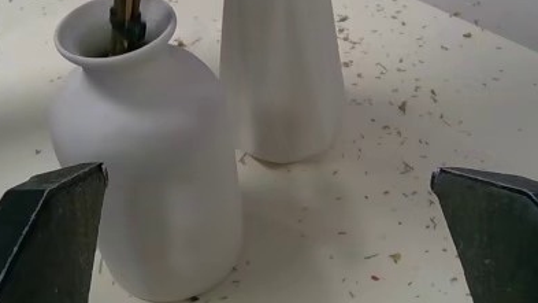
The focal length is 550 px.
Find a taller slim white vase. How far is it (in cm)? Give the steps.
Location: (279, 51)
Endpoints: (222, 37), (333, 22)
Size in pixels = sqrt((333 - 222)^2 + (37 - 22)^2) = 112 px
Actual size ≈ 5.9 cm
Depth = focal length * actual size / size in pixels = 550 * 5.9 / 112 = 29.0 cm
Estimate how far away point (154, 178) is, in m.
0.21
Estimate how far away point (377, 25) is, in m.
0.42
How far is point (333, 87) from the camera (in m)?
0.30
